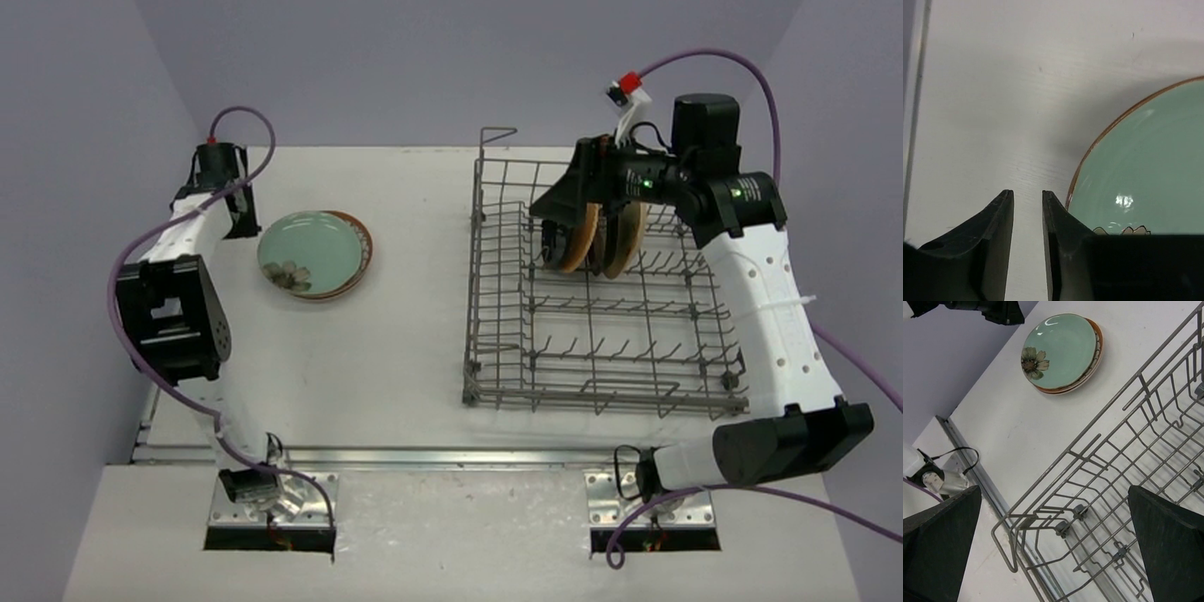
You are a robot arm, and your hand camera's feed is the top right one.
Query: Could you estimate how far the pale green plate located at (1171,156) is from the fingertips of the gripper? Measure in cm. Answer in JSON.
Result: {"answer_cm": 13.0}
